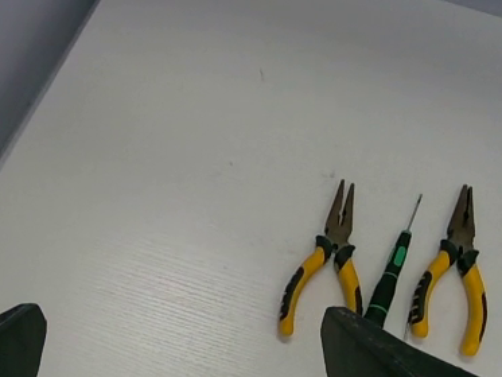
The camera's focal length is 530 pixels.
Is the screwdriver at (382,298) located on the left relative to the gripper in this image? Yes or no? No
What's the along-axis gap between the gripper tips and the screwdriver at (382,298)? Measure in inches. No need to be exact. 7 in
